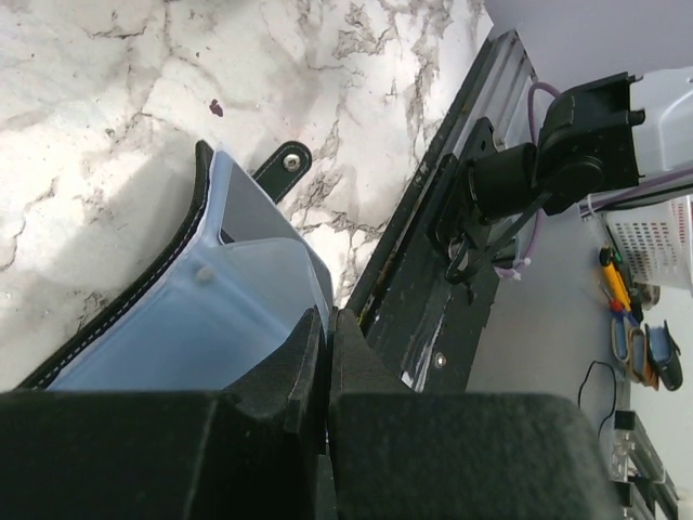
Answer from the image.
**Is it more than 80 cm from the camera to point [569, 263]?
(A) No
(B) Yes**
A

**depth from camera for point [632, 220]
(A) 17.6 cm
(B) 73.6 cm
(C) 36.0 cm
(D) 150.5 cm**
B

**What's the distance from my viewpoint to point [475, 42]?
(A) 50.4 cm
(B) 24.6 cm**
A

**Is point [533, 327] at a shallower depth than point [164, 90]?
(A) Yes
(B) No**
B

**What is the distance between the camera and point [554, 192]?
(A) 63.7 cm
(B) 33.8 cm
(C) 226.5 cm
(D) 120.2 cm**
B

